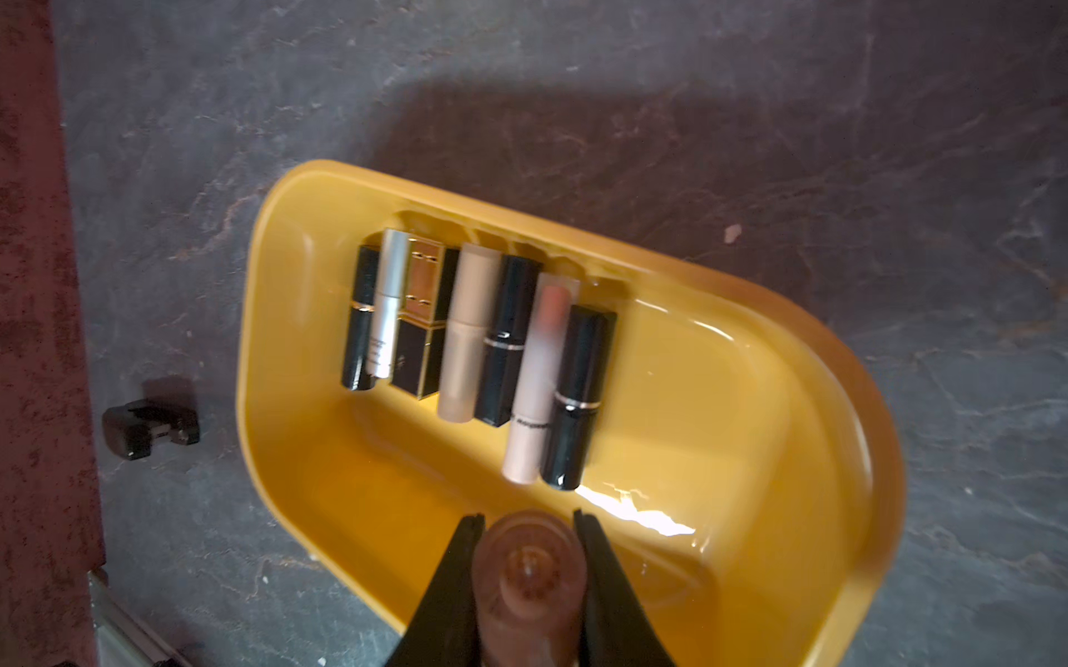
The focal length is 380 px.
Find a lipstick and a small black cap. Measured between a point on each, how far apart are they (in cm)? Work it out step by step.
Lipstick: at (576, 406), depth ≈ 16.0 cm
Small black cap: at (591, 325), depth ≈ 15.4 cm
Gap across the image ≈ 3.3 cm
Depth gap = 16.0 - 15.4 = 0.6 cm
Total distance = √(gap across the image² + depth gap²) = √(3.3² + 0.6²) = 3.4 cm
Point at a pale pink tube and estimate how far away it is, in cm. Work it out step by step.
Pixel: (558, 290)
Edge pixels: (516, 482), (560, 275)
Size in pixels = √((560 - 516)² + (482 - 275)²) = 212 px
Actual size ≈ 9.2 cm
Distance = focal length · actual size / size in pixels = 380 · 9.2 / 212 = 16.5 cm
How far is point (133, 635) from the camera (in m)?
0.461
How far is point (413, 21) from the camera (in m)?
0.204
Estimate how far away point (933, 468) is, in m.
0.131
